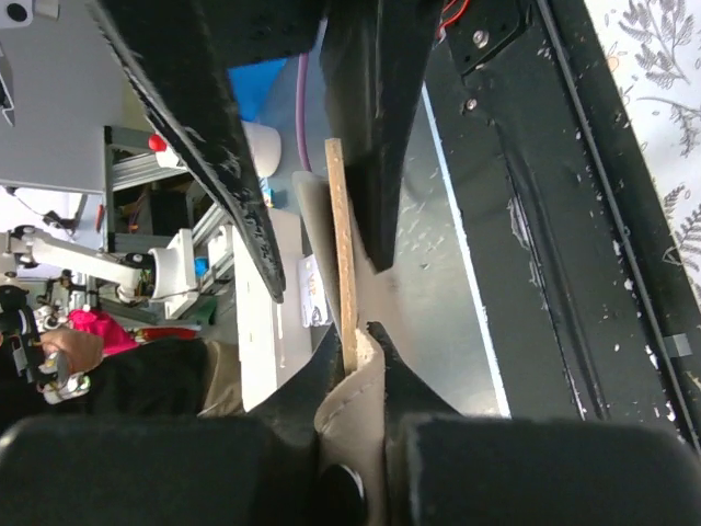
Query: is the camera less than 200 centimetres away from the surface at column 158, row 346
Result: yep
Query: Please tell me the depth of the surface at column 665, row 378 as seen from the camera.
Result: Its depth is about 29.2 centimetres.
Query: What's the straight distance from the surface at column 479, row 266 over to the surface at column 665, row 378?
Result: Somewhere around 16.1 centimetres.
